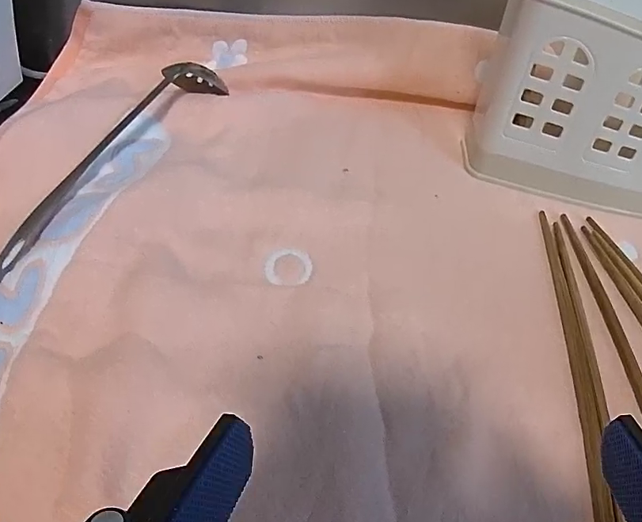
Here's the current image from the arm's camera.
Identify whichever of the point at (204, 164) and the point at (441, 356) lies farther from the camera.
the point at (204, 164)
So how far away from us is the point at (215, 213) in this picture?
11.2 inches
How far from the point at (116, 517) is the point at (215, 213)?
8.8 inches
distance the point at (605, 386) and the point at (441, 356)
3.6 inches
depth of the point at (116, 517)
2.9 inches
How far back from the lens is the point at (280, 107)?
14.9 inches
